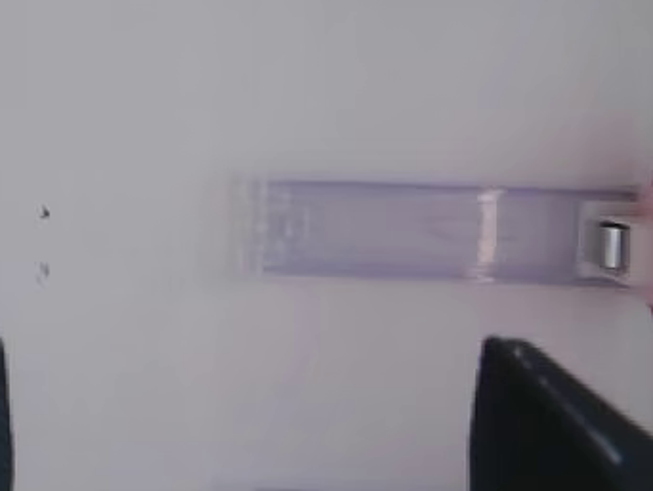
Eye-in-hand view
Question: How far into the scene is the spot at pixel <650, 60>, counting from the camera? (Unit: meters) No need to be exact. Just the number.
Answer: 0.33

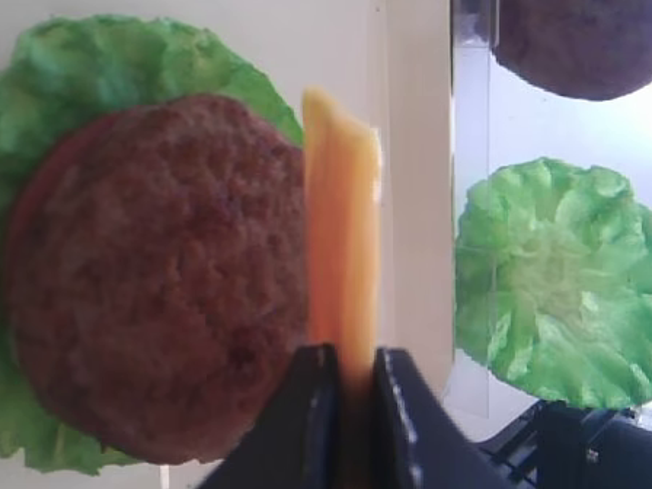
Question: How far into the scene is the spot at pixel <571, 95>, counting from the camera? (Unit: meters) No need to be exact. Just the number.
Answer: 0.29

